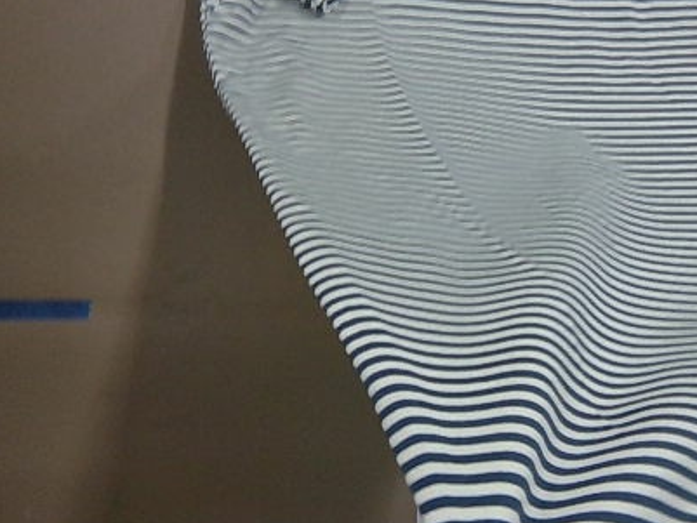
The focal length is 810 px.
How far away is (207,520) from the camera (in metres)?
0.440

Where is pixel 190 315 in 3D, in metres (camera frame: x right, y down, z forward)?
(-0.082, 0.028, 0.430)

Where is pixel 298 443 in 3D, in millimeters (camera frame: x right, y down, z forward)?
(-27, 99, 445)

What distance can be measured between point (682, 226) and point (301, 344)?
21.2 centimetres

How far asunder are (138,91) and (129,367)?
14.2 centimetres

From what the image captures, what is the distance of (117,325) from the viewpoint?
1.394ft

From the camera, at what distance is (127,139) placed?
0.420 meters

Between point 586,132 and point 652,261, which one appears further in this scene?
point 586,132

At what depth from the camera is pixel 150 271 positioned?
42.6 centimetres

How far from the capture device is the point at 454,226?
14.07 inches

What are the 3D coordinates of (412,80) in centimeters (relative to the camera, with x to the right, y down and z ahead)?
(3.4, -9.6, 42.4)

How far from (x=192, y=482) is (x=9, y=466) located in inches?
3.54

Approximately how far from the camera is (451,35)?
0.431 m

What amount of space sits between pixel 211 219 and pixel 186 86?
7.0 centimetres

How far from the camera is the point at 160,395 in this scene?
1.415ft

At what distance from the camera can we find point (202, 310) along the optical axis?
1.413ft

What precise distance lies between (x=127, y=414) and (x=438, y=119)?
0.222 m

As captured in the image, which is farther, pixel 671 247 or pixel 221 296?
pixel 221 296

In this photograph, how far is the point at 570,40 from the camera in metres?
0.441

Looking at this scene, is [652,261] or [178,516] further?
[178,516]

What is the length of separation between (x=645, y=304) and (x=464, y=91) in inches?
5.81
